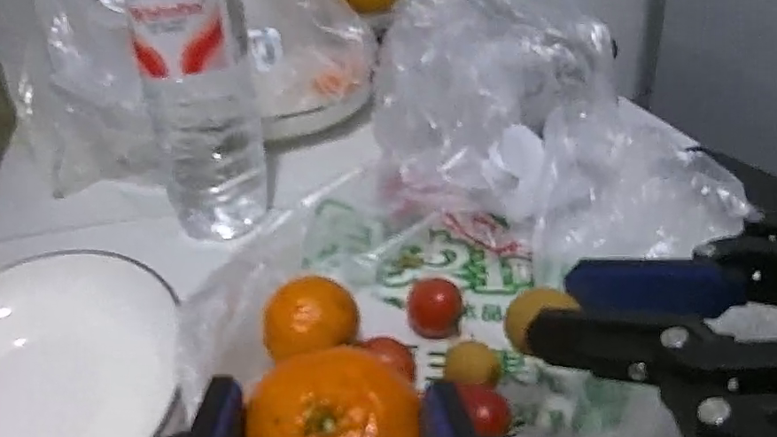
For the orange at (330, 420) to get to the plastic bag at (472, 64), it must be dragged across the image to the right.
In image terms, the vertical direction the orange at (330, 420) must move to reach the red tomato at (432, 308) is up.
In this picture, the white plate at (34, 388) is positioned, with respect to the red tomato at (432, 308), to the left.
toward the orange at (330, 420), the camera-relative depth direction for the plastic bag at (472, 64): closer
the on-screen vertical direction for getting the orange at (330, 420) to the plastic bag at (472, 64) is up
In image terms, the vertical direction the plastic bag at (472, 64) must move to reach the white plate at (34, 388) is down.
